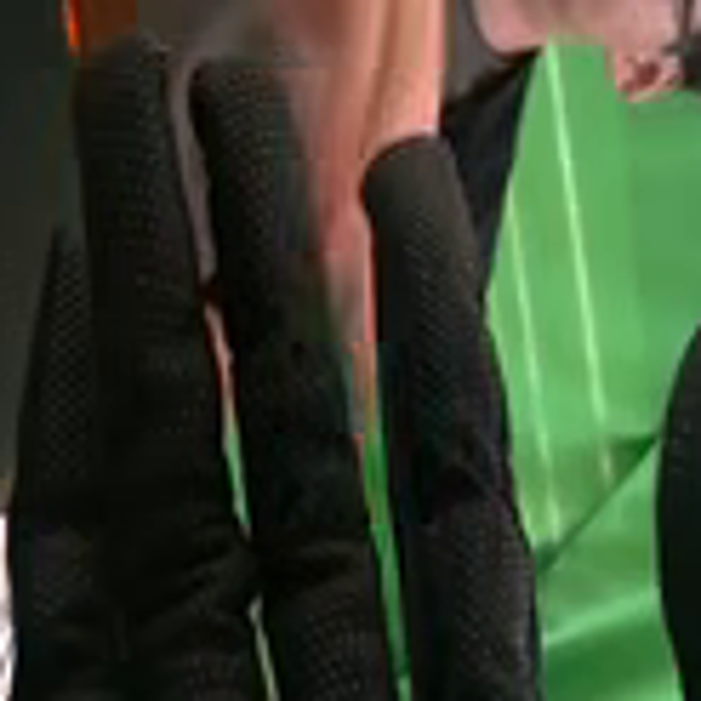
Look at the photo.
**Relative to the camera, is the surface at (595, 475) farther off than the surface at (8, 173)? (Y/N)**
Y

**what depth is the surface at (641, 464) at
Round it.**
1.4 metres

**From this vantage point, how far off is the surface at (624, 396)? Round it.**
1.4 metres

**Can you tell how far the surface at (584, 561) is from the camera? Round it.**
1.5 metres

